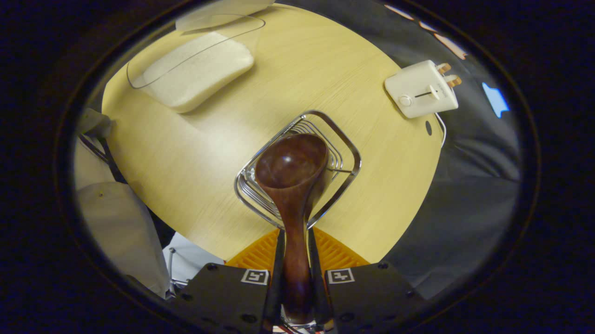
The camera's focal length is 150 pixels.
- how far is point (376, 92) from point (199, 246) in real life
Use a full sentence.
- The actual distance between point (199, 246) and point (376, 92) is close to 473mm.
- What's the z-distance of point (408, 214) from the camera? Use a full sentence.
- Point (408, 214) sits 312mm from the camera.
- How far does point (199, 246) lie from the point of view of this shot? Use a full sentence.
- The distance from the camera to point (199, 246) is 170mm.
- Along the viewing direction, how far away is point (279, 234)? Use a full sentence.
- Relative to the camera, point (279, 234) sits at a depth of 119mm.
